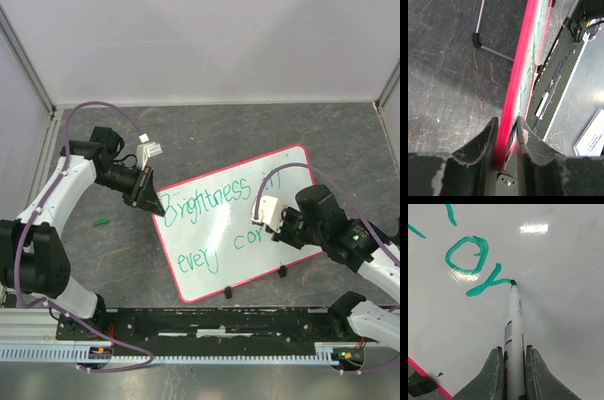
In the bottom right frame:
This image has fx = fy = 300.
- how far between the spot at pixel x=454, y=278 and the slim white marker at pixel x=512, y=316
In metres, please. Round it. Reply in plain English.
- About 0.06m, straight-line.
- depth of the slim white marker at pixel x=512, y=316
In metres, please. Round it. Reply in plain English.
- The depth is 0.16m.
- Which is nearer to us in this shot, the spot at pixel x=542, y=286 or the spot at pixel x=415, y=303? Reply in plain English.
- The spot at pixel x=542, y=286 is in front.
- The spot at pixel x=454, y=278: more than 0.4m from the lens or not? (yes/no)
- no
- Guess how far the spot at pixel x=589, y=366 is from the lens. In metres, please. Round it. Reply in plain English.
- Its depth is about 0.20m.
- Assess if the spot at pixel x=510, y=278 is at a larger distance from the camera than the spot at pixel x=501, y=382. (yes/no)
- yes
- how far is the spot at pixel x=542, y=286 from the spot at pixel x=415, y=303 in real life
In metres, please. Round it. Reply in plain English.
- It's about 0.09m.
